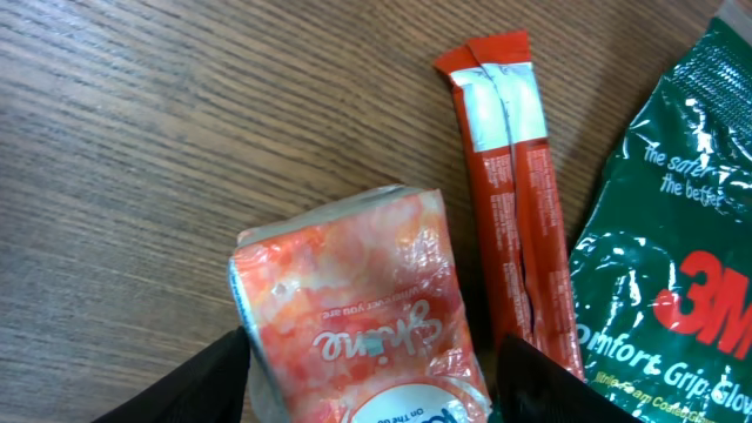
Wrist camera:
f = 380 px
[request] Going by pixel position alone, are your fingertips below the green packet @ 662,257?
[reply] yes
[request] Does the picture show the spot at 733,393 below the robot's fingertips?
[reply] yes
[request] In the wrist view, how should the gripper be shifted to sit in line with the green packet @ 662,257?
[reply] right: 102 mm, up: 0 mm
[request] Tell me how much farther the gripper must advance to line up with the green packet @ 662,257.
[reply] 43 mm
